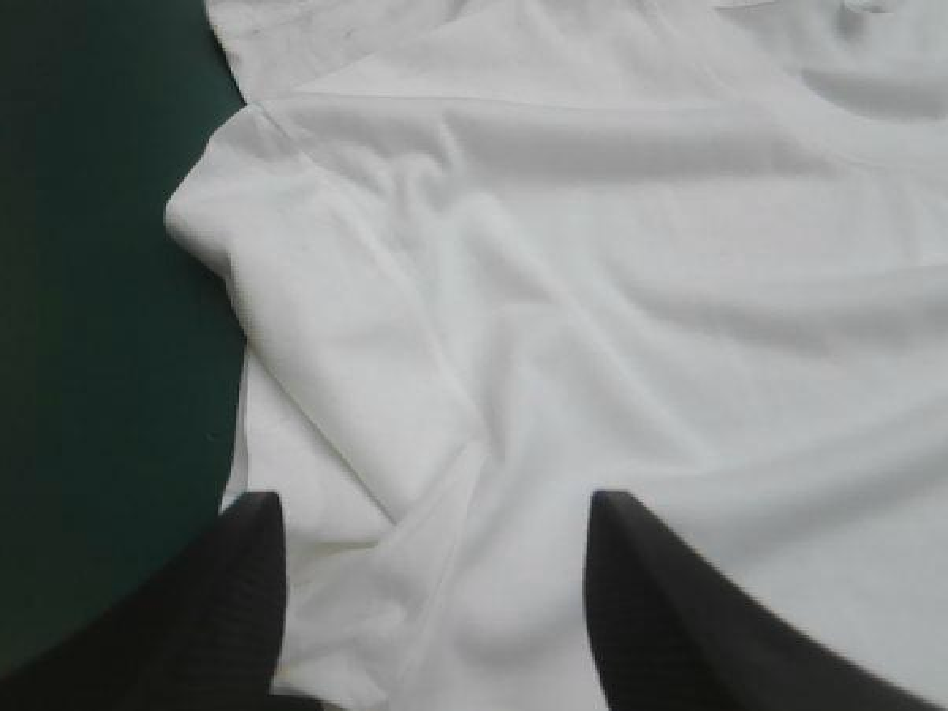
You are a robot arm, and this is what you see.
How far are the pincers' tips from the T-shirt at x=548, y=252? Answer: 17.7 cm
